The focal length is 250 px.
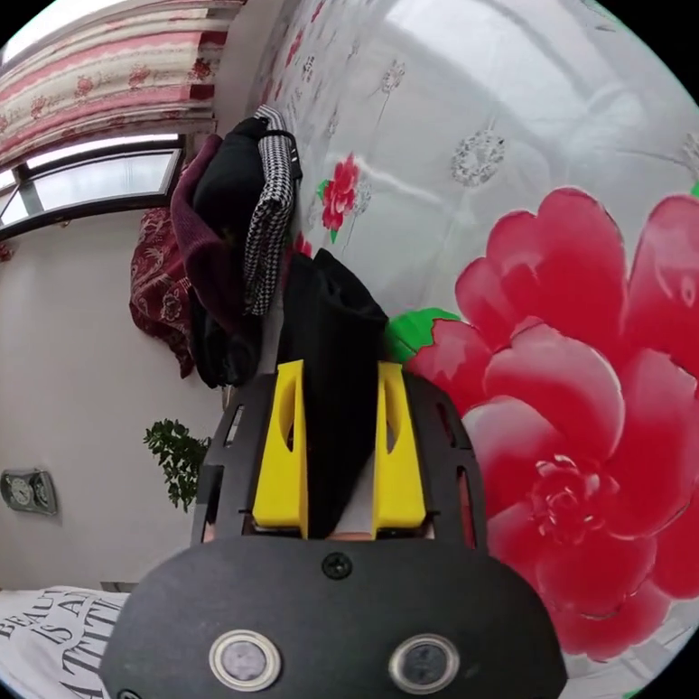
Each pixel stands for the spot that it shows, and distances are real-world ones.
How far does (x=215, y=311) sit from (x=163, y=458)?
3.151 ft

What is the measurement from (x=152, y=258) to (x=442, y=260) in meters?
1.630

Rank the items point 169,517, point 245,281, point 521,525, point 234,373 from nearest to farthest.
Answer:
point 521,525 → point 245,281 → point 234,373 → point 169,517

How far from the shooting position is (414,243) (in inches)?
6.41

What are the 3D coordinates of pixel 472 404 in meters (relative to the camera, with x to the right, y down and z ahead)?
(0.066, 0.028, 0.125)

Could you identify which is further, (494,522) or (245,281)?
(245,281)

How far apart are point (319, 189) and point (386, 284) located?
0.697ft

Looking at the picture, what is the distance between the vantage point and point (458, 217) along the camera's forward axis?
12.9 centimetres

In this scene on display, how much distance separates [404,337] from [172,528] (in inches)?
77.37

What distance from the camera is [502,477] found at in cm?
10.4

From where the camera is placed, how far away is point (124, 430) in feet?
3.842

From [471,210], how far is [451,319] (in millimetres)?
62

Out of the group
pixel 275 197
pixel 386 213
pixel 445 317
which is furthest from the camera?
pixel 275 197

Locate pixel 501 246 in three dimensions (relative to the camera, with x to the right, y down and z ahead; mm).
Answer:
(75, -51, 108)

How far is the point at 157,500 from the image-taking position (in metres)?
1.162

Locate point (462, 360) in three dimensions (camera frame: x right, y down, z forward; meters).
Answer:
(0.062, 0.005, 0.132)

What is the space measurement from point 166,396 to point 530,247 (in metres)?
1.845

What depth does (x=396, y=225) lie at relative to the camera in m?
0.178

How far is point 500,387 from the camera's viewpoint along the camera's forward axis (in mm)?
111

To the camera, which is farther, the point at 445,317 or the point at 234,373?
the point at 234,373

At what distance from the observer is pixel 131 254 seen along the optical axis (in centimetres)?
136.6

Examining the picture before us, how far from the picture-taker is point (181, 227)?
0.349 metres

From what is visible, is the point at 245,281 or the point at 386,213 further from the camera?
the point at 245,281
